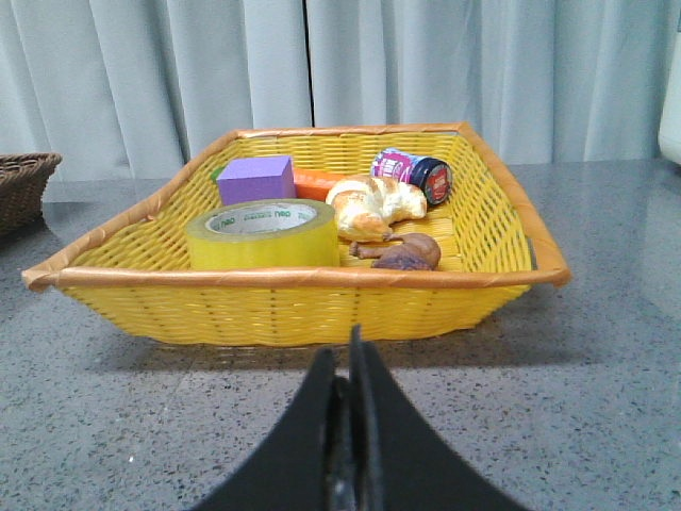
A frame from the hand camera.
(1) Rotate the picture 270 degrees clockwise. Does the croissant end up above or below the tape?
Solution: above
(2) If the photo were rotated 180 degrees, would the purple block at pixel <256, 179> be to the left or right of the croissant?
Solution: right
